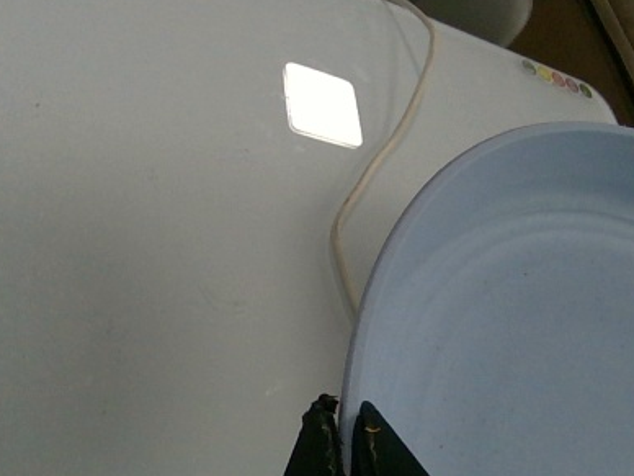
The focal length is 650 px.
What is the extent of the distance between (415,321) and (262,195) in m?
0.366

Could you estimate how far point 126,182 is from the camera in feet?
1.418

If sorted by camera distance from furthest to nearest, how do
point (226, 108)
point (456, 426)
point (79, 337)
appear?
point (226, 108), point (79, 337), point (456, 426)

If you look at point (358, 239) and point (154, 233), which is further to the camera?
point (358, 239)

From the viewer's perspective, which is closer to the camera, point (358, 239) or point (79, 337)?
point (79, 337)

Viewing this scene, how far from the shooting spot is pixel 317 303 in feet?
1.534

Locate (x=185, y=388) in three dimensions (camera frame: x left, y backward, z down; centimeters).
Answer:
(7.9, -38.2, 9.0)

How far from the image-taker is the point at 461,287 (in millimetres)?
145

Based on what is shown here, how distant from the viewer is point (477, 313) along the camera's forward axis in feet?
0.476

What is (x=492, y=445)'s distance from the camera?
0.428 ft

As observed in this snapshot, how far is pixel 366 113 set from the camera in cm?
61.1

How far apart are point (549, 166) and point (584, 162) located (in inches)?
0.44

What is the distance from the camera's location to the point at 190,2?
22.06 inches

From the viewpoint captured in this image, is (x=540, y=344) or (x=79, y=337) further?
(x=79, y=337)

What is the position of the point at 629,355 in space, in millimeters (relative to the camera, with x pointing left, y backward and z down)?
(-75, -160, 28)

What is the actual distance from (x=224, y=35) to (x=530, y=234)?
0.457 meters

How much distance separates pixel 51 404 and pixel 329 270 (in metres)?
0.224

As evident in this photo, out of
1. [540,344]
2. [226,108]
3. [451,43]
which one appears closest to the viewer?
[540,344]

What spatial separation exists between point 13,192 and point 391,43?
439 millimetres

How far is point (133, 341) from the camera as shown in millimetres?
378

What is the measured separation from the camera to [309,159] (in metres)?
0.538

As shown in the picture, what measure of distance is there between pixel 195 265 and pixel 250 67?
21.0 centimetres

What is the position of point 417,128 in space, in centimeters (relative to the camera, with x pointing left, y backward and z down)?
(-9.6, -64.2, -10.5)
